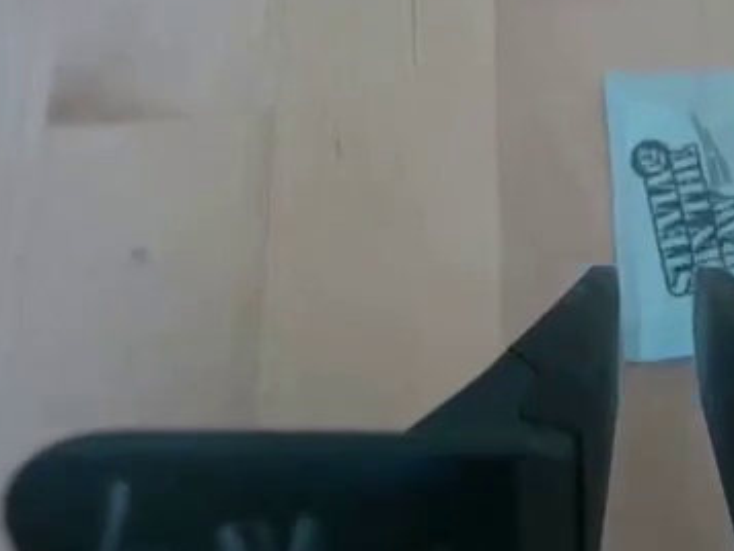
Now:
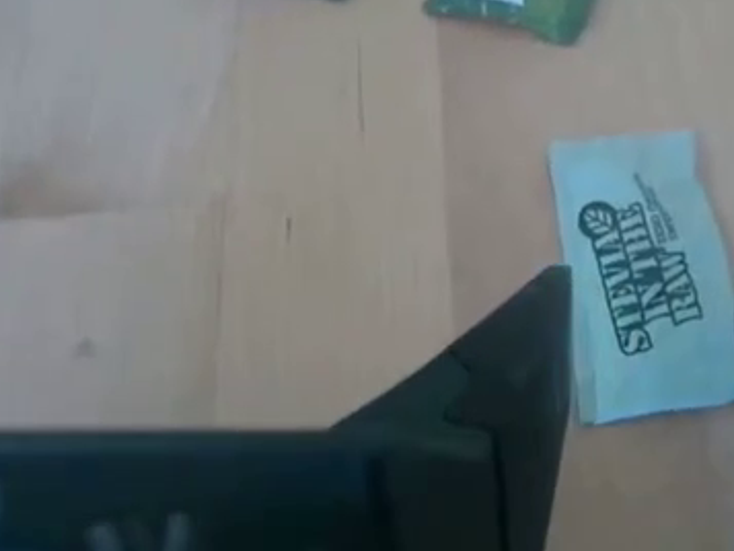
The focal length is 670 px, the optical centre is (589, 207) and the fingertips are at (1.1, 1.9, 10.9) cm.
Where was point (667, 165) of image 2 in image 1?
[725, 107]
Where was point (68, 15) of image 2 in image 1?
out of view
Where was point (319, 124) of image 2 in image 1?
[371, 44]
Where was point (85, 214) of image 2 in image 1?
[136, 124]
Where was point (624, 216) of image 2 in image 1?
[677, 157]
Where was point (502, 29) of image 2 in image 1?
out of view
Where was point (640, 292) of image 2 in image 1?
[691, 235]
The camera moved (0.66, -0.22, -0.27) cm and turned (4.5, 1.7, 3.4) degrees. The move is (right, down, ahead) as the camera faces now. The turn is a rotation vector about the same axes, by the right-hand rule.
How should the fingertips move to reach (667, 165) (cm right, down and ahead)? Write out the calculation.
Same point in image 1: (725, 107)
Lens distortion: small
Without the rotation = (725, 107) rotated by (-4.5, -1.7, -3.4) degrees = (699, 153)
Disparity in x = 699 − 667 = 32 px
Pixels from centre = 699 − 589 = 110 px
Depth = (focal length × move right − pixels from centre × move ahead) ÷ disparity = (670 × 0.66 − 110 × (-0.27)) ÷ 32 = (442.2 − (-29.7)) ÷ 32 = 471.9 ÷ 32 = 14.7 cm
Right of the camera = (x − centre x) × depth ÷ focal length = (667 − 589) × 14.7 ÷ 670 = 1.7 cm
Down from the camera = (y − centre y) × depth ÷ focal length = (165 − 207) × 14.7 ÷ 670 = -0.9 cm
Offset = (right, down, depth) − fingertips = (1.7, -0.9, 14.7) − (1.1, 1.9, 10.9) = (0.6, -2.8, 3.8) cm
Between the fingers? no
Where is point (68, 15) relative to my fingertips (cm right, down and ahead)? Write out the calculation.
Same point in image 1: out of view, so can't triangulate
Estimated depth ≈ 15.3 cm
Right of the camera ≈ -12.1 cm
Down from the camera ≈ -4.4 cm
Offset = (right, down, depth) − fingertips = (-12.1, -4.4, 15.3) − (1.1, 1.9, 10.9) = (-13.2, -6.3, 4.4) cm
Between the fingers? no
